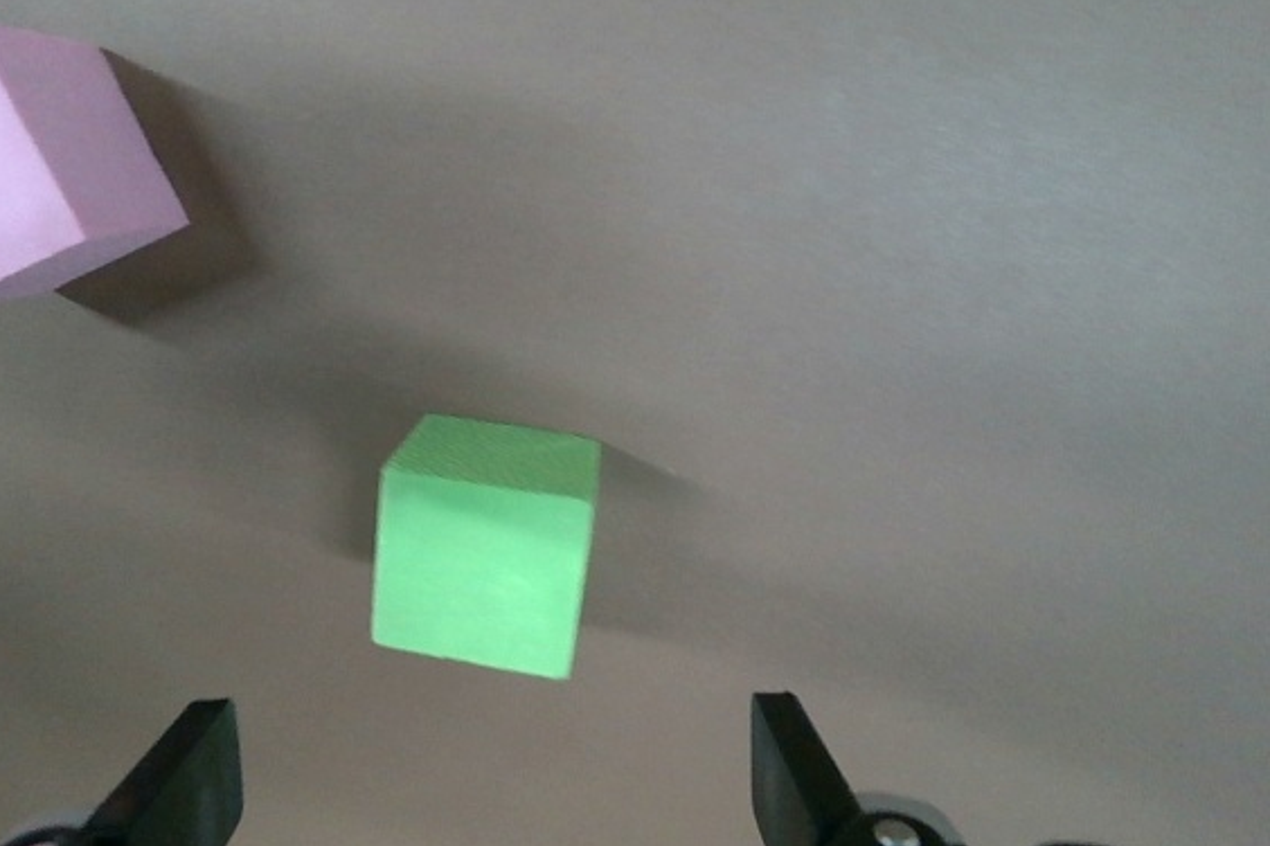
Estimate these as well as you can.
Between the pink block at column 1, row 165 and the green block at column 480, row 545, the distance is 0.167 m.
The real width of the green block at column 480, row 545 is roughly 0.062 m.
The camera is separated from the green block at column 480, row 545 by 0.251 m.
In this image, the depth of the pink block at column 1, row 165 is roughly 0.234 m.
